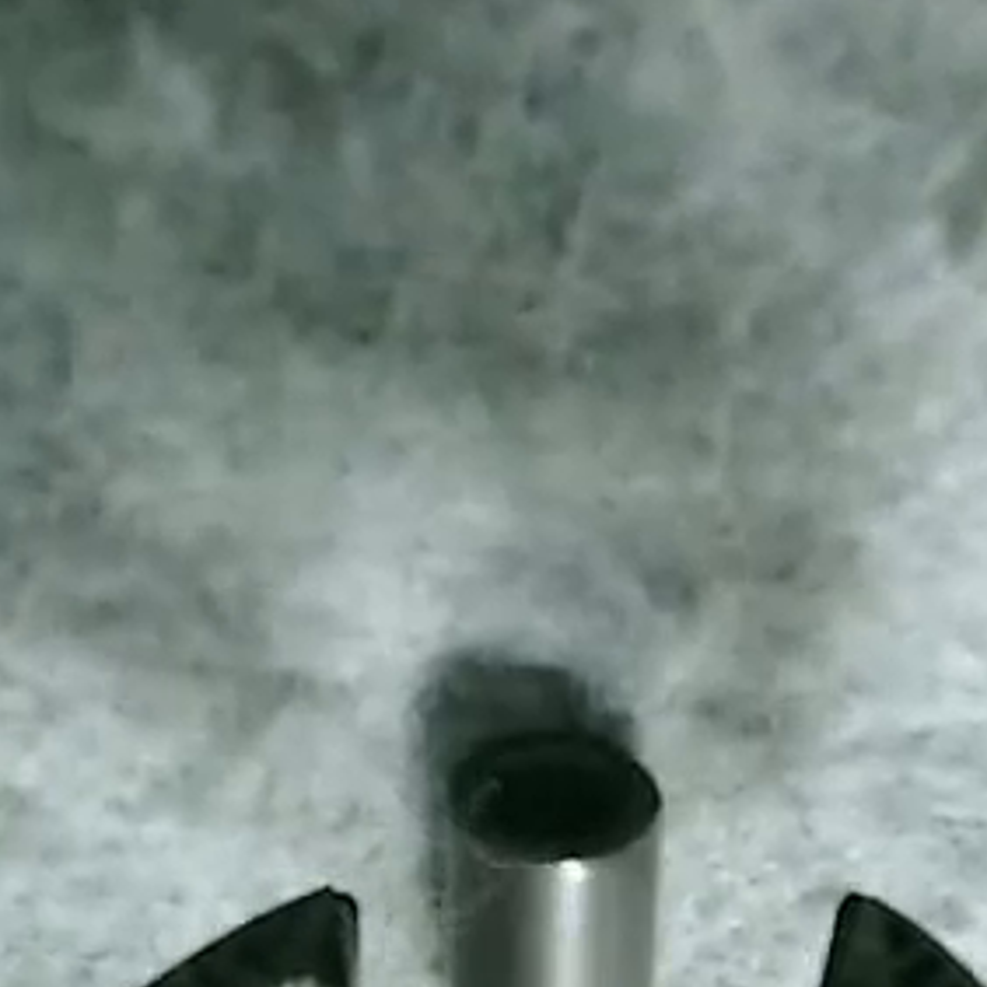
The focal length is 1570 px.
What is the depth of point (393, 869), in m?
0.155
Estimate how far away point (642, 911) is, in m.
0.130
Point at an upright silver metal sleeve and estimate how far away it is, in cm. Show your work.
Location: (558, 939)
Edges: (453, 945), (652, 945)
Span in the image = 652 - 453 = 199 px
Real span ≈ 1.7 cm
Depth = focal length × real span / span in the image = 1570 × 1.7 / 199 = 13.4 cm
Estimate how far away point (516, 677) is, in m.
0.142
